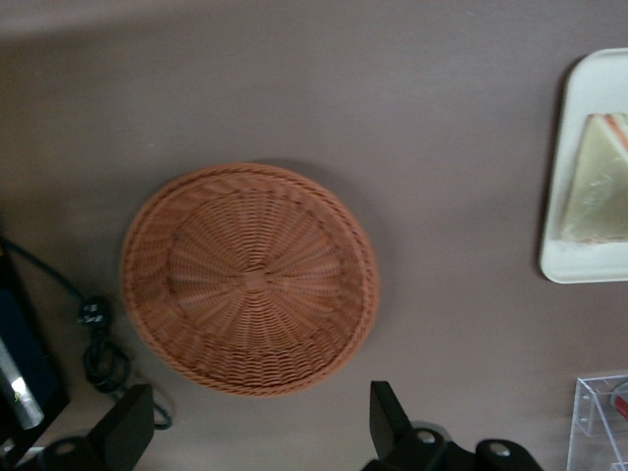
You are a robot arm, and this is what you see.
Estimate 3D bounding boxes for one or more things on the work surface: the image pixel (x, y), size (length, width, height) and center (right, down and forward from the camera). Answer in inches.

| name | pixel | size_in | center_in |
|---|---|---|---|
| round wicker basket | [256, 280] | [11.1, 11.1, 2.2] | [-2.9, 2.2, 18.0] |

